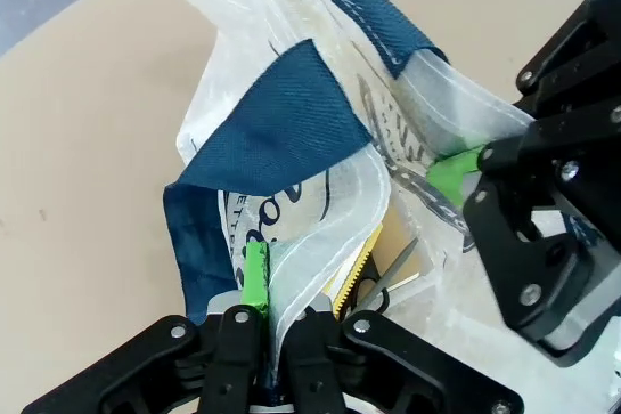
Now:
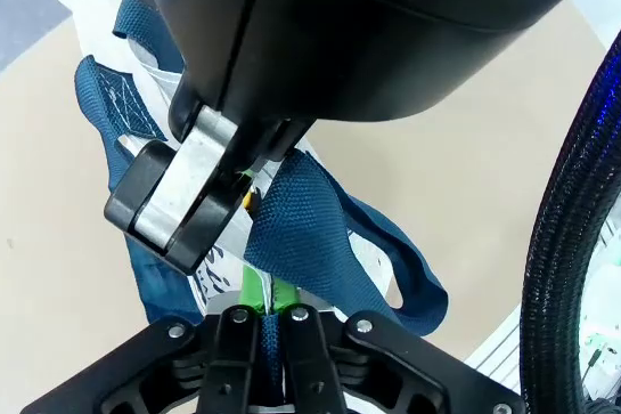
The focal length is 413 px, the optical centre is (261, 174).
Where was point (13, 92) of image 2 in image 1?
[54, 50]
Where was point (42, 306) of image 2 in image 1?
[74, 284]
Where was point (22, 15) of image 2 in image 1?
out of view
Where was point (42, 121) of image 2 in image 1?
[86, 84]
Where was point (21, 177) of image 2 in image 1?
[58, 144]
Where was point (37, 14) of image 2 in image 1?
out of view
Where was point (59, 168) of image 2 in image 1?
[103, 138]
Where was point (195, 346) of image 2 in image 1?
on the gripper
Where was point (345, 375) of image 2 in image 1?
on the gripper
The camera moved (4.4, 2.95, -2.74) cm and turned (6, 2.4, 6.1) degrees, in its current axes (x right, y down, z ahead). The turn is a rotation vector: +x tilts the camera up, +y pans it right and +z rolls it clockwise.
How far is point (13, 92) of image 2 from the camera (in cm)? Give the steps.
In image 1: (54, 50)
Lens distortion: too large to triangulate
Estimated depth: about 42.7 cm
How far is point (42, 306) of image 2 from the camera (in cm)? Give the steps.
In image 1: (74, 284)
Lens distortion: too large to triangulate
Estimated depth: about 38.7 cm
